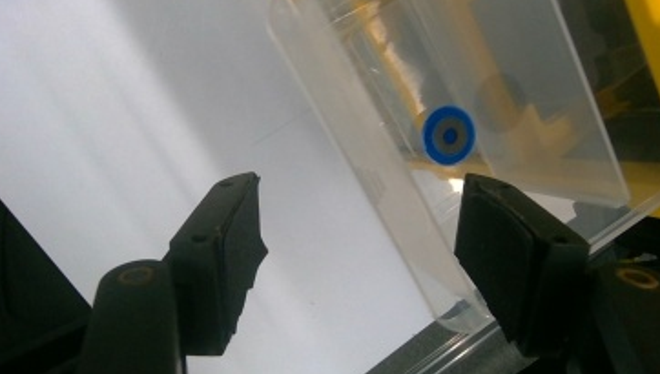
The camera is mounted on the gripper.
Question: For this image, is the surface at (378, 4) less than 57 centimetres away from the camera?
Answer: yes

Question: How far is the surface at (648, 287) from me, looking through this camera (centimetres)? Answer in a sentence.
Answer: In this image, the depth of the surface at (648, 287) is roughly 6.4 centimetres.

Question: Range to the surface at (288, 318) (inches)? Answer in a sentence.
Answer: The surface at (288, 318) sits 16.6 inches from the camera.

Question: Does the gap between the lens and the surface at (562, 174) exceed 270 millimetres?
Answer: no

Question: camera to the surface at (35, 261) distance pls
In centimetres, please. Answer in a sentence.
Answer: Along the camera's viewing axis, the surface at (35, 261) is 41.3 centimetres out.

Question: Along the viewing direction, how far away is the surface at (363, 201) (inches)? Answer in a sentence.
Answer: Measured from the camera, the surface at (363, 201) is 16.8 inches away.

